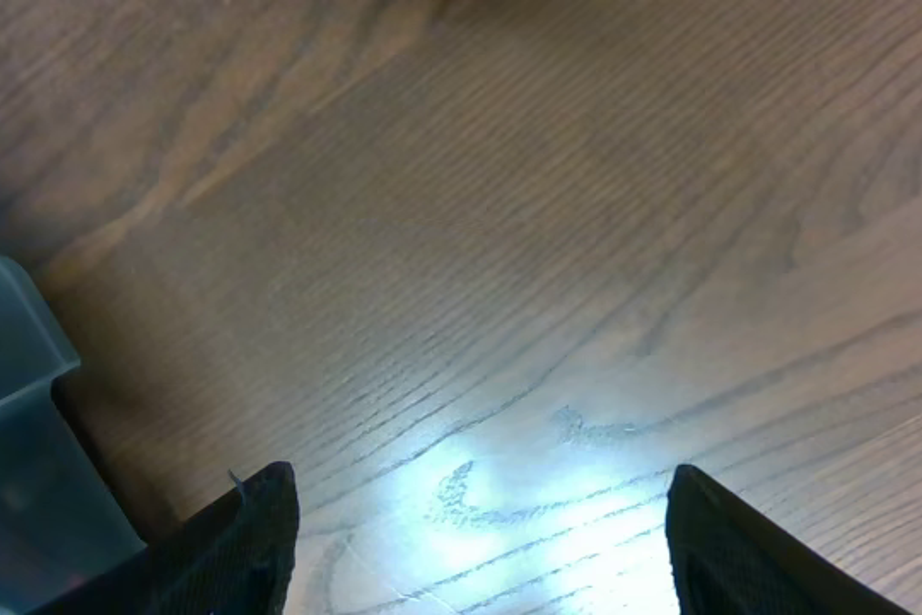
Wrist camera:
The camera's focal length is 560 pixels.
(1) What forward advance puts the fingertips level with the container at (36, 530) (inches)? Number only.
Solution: 4.2
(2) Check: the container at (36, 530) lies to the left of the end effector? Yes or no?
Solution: yes
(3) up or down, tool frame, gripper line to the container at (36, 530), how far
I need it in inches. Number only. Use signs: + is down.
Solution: 4.7
